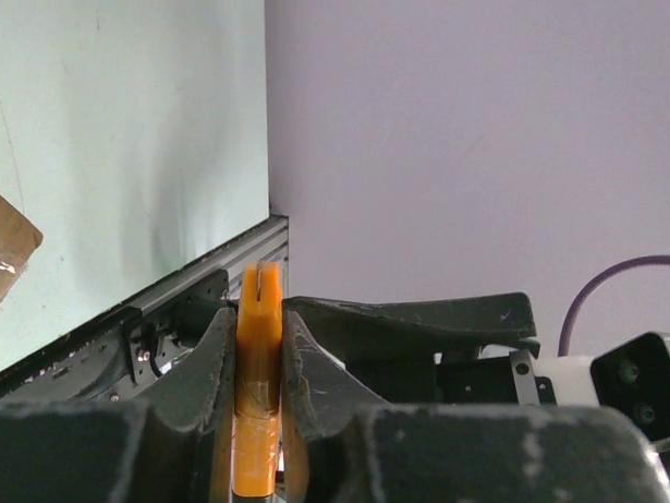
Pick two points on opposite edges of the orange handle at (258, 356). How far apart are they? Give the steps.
True size: about 5.6 cm
Opposite edges: (254, 497), (261, 264)
Size in pixels = sqrt((261 - 254)^2 + (497 - 264)^2) = 233 px
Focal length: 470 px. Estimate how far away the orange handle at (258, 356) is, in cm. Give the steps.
Distance from the camera = focal length * true size / size in pixels = 470 * 5.6 / 233 = 11.3 cm
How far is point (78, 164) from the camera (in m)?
0.42
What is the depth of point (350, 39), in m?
0.67
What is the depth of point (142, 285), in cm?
52.5
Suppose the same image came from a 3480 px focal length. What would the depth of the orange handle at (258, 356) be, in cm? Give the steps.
Distance from the camera = focal length * true size / size in pixels = 3480 * 5.6 / 233 = 83.6 cm
